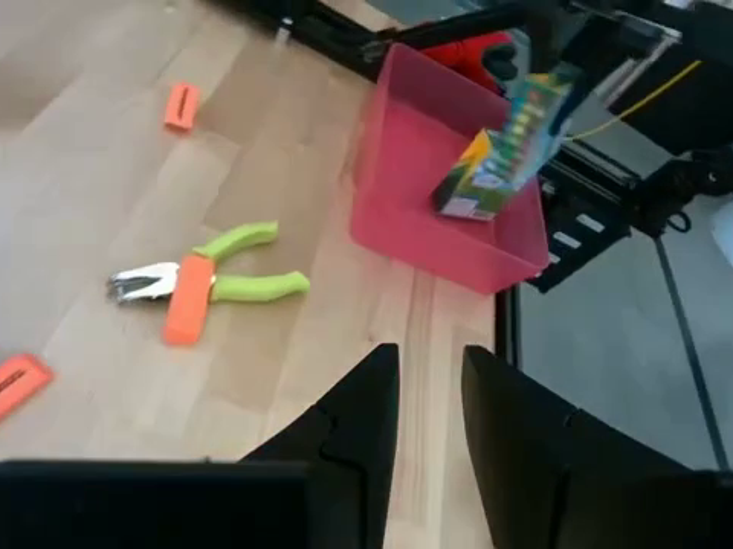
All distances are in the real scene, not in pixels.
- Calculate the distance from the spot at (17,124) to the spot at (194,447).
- Approximately 276 mm.
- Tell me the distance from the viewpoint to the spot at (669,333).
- Around 2271 mm.
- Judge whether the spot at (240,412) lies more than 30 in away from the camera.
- No.
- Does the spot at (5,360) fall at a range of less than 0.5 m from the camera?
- Yes.
